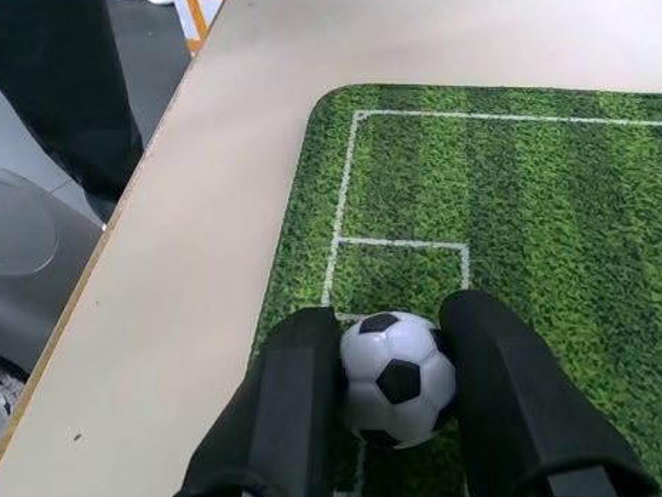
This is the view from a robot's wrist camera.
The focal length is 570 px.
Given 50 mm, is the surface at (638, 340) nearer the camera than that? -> Nope.
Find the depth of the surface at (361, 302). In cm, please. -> Around 12.2 cm.
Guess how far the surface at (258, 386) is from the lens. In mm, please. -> Around 71 mm.
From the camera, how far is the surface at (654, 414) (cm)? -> Around 9.8 cm.
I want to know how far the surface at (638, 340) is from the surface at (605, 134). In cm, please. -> Around 6.2 cm.
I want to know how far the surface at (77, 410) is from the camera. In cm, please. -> Around 11.5 cm.
